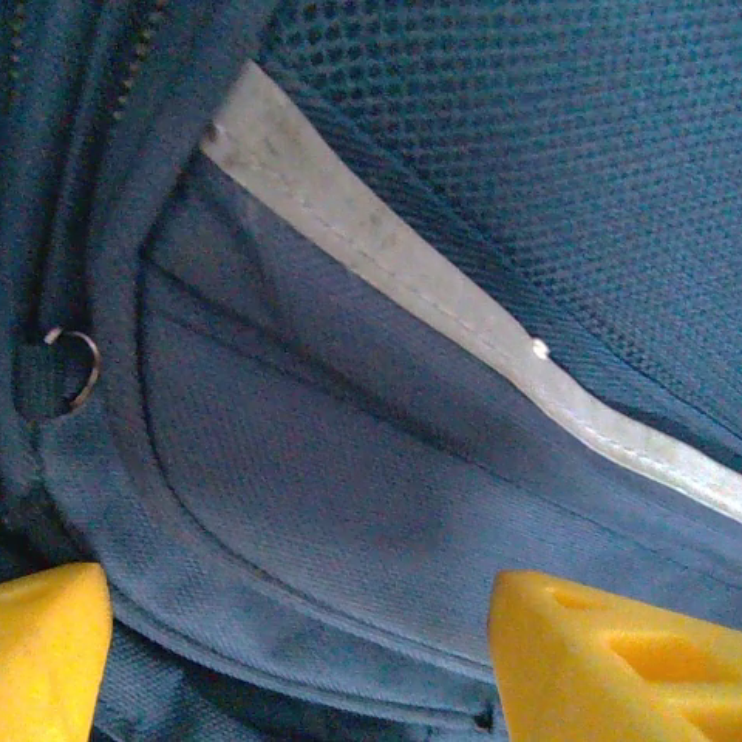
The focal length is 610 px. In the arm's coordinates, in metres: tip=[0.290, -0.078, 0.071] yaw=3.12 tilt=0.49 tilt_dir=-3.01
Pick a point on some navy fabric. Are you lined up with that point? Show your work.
Navy fabric: pixel (594, 155)
Spot straight below the gripper: (289, 585)
Offset right in the image ≈ 0.041 m
Offset up in the image ≈ 0.064 m
Image right, in the arm's axes = (cos(yaw), sin(yaw)) = (cos(3.12), sin(3.12)) = (-1.000, 0.022)
Image up, in the arm's axes = (-sin(yaw), cos(yaw)) = (-0.022, -1.000)
Move = offset right × image right + offset up × image up = 0.041 × (-1.000, 0.022) + 0.064 × (-0.022, -1.000) = (-0.042, -0.063) m
Goal = tip + move = (0.290, -0.078) + (-0.042, -0.063) = (0.248, -0.141) m
Distance to move = √((-0.042)² + (-0.063)²) = 0.076 m
Lined up (within 0.02 m)? 0.076 ≥ 0.02, so no
